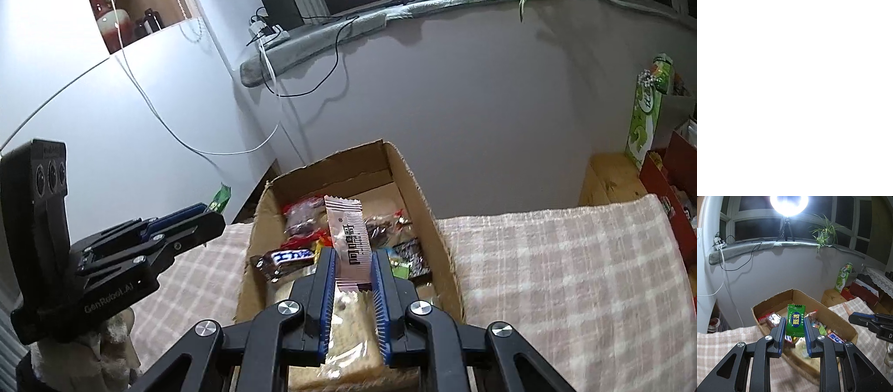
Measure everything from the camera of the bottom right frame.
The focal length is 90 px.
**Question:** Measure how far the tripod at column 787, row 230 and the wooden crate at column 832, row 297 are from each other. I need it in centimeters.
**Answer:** About 71.2 centimeters

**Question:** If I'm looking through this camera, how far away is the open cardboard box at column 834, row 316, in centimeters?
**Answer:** About 24.2 centimeters

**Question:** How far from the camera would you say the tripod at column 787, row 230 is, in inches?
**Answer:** About 21.2 inches

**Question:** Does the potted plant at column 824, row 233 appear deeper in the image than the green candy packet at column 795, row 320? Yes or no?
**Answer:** Yes

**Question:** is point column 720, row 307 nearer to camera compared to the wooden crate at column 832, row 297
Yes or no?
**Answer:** Yes

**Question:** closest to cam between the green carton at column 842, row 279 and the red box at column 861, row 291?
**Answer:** The red box

